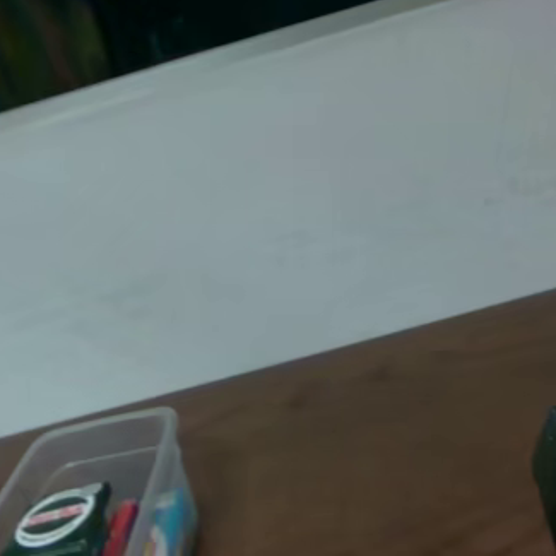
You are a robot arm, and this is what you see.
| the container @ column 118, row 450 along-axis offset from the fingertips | 28.1cm |
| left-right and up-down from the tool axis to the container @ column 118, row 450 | Left 12.1cm; down 28.0cm |
